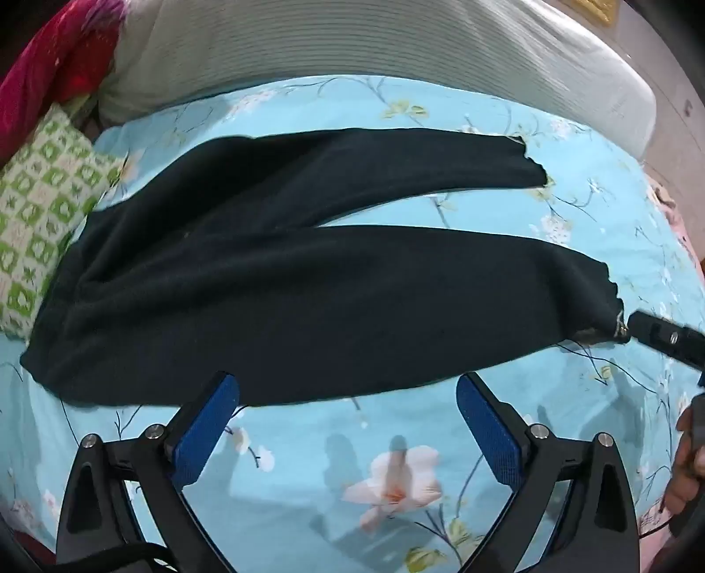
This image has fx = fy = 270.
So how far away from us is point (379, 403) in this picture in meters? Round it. 0.18 meters.
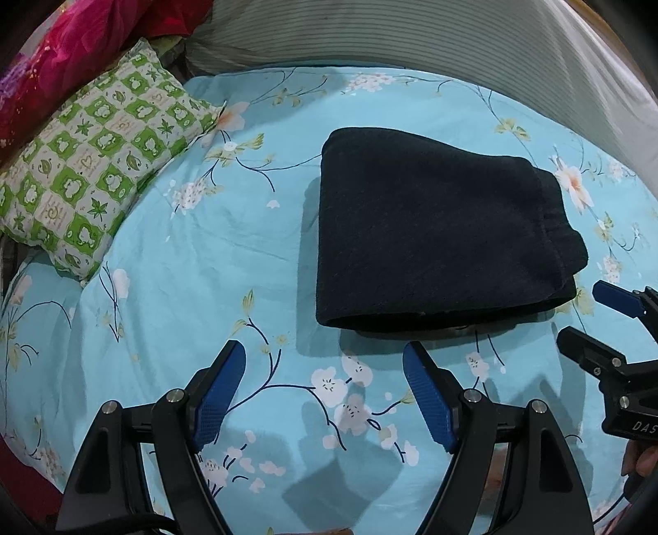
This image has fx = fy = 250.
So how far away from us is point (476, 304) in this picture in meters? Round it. 0.13 meters.
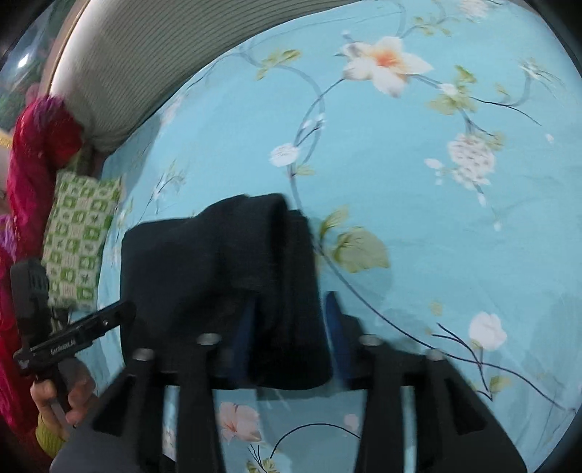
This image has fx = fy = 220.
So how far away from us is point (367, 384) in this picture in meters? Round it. 0.06 meters.
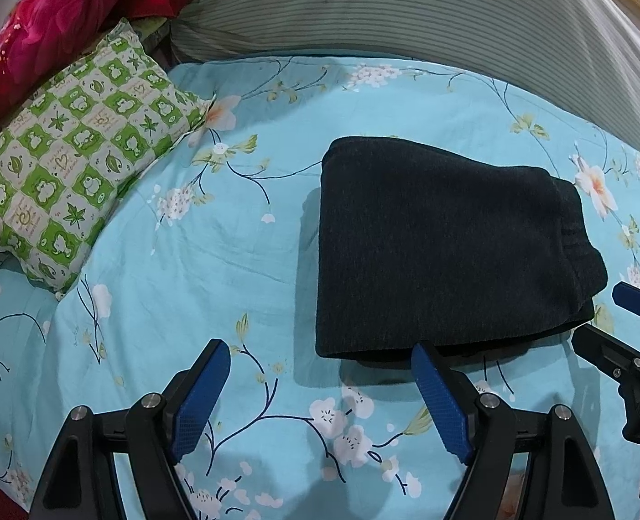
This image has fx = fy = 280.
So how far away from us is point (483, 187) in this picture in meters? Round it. 0.17 meters.
